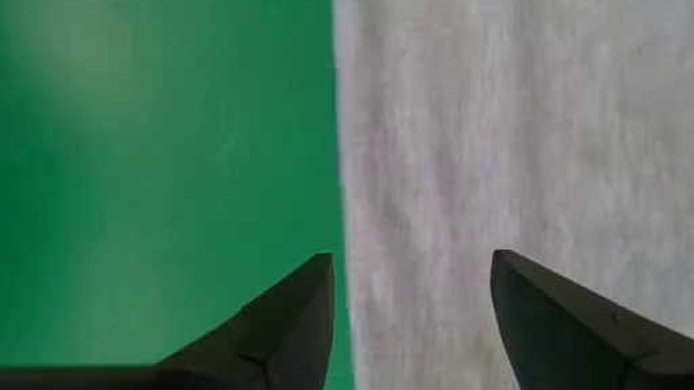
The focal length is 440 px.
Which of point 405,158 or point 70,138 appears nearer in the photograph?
point 405,158

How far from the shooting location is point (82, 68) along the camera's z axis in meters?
0.29

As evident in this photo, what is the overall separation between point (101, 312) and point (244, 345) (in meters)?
0.24

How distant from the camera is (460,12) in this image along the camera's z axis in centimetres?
20.9

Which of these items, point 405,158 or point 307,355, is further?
point 405,158

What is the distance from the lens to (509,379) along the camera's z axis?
0.18 m

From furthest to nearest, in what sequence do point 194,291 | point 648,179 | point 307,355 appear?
1. point 194,291
2. point 648,179
3. point 307,355

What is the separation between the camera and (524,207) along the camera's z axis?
18.7 cm

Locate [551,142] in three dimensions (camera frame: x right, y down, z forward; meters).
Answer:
(0.089, -0.023, 0.188)

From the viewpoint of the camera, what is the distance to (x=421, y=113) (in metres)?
0.21

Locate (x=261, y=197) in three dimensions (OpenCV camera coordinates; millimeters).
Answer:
(-44, 1, 233)

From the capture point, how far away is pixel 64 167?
0.28 metres

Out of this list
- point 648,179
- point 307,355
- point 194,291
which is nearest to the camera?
point 307,355

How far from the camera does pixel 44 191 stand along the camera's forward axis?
286 millimetres

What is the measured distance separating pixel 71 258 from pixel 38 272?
2.7 centimetres

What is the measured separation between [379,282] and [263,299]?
129mm

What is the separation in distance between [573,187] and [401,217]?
0.07m

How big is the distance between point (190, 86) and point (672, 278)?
9.94 inches

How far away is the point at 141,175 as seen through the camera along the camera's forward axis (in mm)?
260

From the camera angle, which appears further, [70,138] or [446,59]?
[70,138]

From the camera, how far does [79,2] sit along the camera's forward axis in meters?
0.30

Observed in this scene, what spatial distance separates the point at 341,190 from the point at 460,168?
0.06 meters

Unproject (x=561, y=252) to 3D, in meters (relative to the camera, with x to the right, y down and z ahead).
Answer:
(0.090, 0.024, 0.180)
